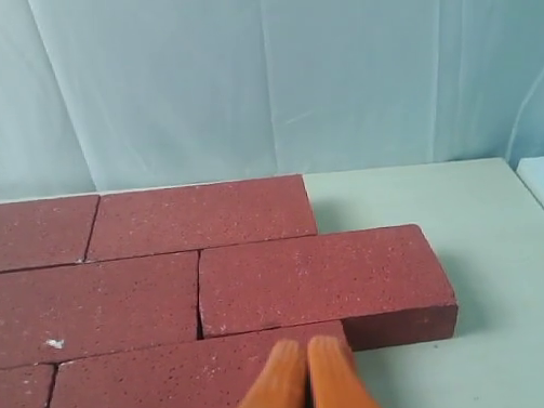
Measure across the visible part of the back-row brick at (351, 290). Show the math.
Physical size ≈ 23.2 cm
Opposite edges: (200, 308), (447, 280)
Apparent size = √((447 − 200)² + (308 − 280)²) = 249 px
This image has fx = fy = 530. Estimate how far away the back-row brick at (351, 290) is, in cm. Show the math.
Distance = focal length × physical size / apparent size = 530 × 23.2 / 249 = 49.4 cm
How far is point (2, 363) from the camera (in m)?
0.44
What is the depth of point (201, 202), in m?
0.60
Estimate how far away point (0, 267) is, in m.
0.53
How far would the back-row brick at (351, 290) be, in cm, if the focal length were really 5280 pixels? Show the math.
Distance = focal length × physical size / apparent size = 5280 × 23.2 / 249 = 492.0 cm
